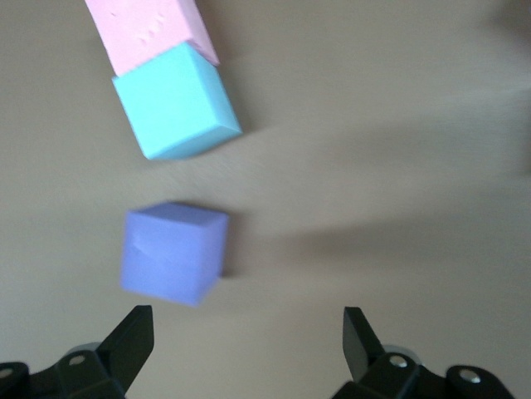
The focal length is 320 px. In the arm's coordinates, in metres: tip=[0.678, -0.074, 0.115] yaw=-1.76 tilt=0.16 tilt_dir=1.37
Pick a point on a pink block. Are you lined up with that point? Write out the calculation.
Pink block: at (138, 29)
Going straight down, the gripper lands at: (278, 263)
Offset right in the picture ≈ -0.084 m
Offset up in the picture ≈ 0.177 m
Picture right, in the arm's axes = (cos(yaw), sin(yaw)) = (cos(-1.76), sin(-1.76)) = (-0.188, -0.982)
Picture up, in the arm's axes = (-sin(yaw), cos(yaw)) = (0.982, -0.188)
Move = offset right · picture right + offset up · picture up = -0.084 · (-0.188, -0.982) + 0.177 · (0.982, -0.188) = (0.190, 0.049) m
Goal = tip + move = (0.678, -0.074) + (0.190, 0.049) = (0.868, -0.025) m
Length of the move = √(0.190² + 0.049²) = 0.196 m
Lined up (within 0.02 m)? 0.196 ≥ 0.02, so no
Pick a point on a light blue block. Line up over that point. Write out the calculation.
Light blue block: at (176, 103)
Going straight down, the gripper lands at: (278, 263)
Offset right in the picture ≈ -0.058 m
Offset up in the picture ≈ 0.125 m
Picture right, in the arm's axes = (cos(yaw), sin(yaw)) = (cos(-1.76), sin(-1.76)) = (-0.188, -0.982)
Picture up, in the arm's axes = (-sin(yaw), cos(yaw)) = (0.982, -0.188)
Move = offset right · picture right + offset up · picture up = -0.058 · (-0.188, -0.982) + 0.125 · (0.982, -0.188) = (0.134, 0.033) m
Goal = tip + move = (0.678, -0.074) + (0.134, 0.033) = (0.812, -0.041) m
Length of the move = √(0.134² + 0.033²) = 0.138 m
Lined up to begin with (within 0.02 m)? 0.138 ≥ 0.02, so no
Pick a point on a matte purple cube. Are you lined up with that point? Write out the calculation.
Matte purple cube: at (174, 244)
Going straight down, the gripper lands at: (278, 263)
Offset right in the picture ≈ -0.065 m
Offset up in the picture ≈ 0.028 m
Picture right, in the arm's axes = (cos(yaw), sin(yaw)) = (cos(-1.76), sin(-1.76)) = (-0.188, -0.982)
Picture up, in the arm's axes = (-sin(yaw), cos(yaw)) = (0.982, -0.188)
Move = offset right · picture right + offset up · picture up = -0.065 · (-0.188, -0.982) + 0.028 · (0.982, -0.188) = (0.040, 0.059) m
Goal = tip + move = (0.678, -0.074) + (0.040, 0.059) = (0.718, -0.015) m
Length of the move = √(0.040² + 0.059²) = 0.071 m
Lined up (within 0.02 m)? 0.071 ≥ 0.02, so no
